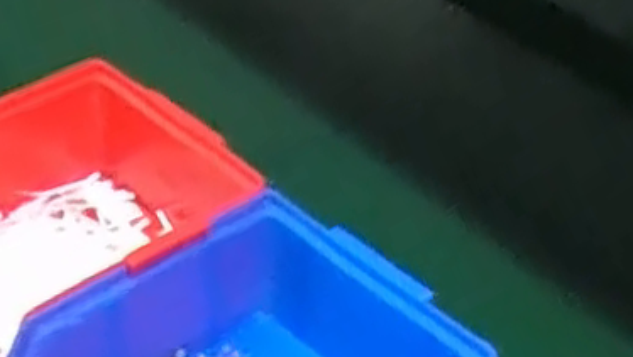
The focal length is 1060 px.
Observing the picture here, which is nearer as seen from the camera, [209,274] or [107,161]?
[209,274]

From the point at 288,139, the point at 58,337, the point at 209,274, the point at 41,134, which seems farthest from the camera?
the point at 288,139

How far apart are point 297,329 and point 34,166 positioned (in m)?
0.146

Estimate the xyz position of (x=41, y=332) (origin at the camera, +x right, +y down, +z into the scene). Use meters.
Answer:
(-0.097, 0.054, 0.367)

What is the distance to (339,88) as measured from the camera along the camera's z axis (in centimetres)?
89.7

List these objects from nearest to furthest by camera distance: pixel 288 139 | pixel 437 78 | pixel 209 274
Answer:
pixel 209 274 < pixel 288 139 < pixel 437 78

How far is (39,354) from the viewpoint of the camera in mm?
370

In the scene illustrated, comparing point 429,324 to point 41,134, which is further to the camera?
point 41,134

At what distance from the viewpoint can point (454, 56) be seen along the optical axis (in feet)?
2.775

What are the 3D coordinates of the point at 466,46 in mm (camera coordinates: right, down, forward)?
(117, -103, 836)

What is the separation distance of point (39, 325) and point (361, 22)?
0.561m

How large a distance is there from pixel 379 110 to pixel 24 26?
330 mm

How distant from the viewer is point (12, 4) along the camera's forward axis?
0.662 metres

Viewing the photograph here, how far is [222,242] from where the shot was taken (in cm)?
41.2

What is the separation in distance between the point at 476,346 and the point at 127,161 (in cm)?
22.3

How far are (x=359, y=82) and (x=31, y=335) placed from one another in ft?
1.837

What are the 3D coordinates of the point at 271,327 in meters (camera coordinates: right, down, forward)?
(-0.019, 0.064, 0.449)

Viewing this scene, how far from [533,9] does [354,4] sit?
0.499 feet

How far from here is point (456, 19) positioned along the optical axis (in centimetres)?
83.8

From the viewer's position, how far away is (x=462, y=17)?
0.835 meters

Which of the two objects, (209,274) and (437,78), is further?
(437,78)

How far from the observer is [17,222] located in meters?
0.482

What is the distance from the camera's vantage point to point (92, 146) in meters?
0.499
